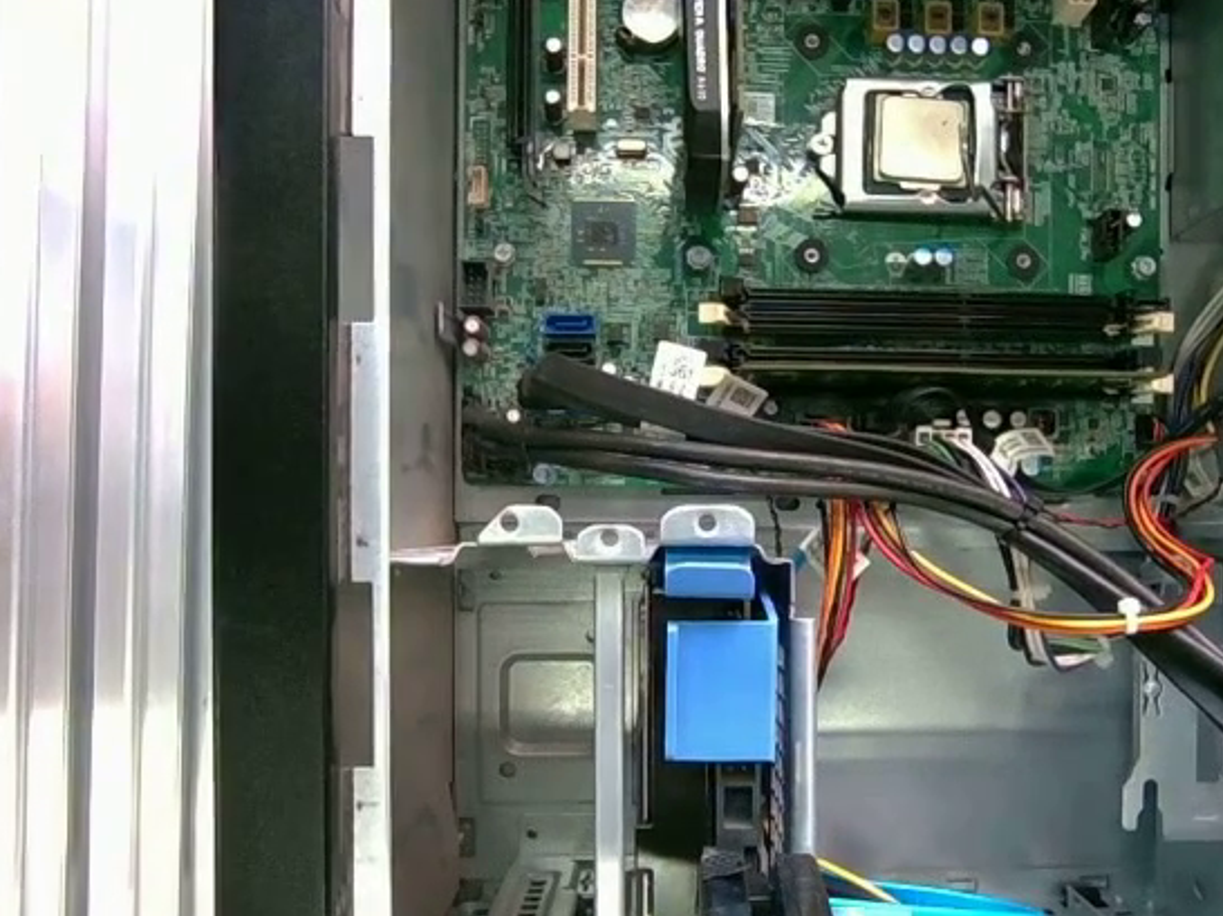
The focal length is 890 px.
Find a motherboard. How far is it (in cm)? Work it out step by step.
Location: (885, 204)
Edge pixels: (458, 239), (1163, 239)
Size in pixels = 1163 − 458 = 705 px
True size ≈ 24.9 cm
Distance from the camera = focal length × true size / size in pixels = 890 × 24.9 / 705 = 31.4 cm
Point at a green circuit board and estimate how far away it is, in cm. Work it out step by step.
Location: (1094, 99)
Edge pixels: (460, 200), (1159, 200)
Size in pixels = 1159 − 460 = 699 px
True size ≈ 24.7 cm
Distance from the camera = focal length × true size / size in pixels = 890 × 24.7 / 699 = 31.4 cm
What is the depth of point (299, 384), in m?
0.144
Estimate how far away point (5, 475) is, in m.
0.311
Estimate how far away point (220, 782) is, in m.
0.144
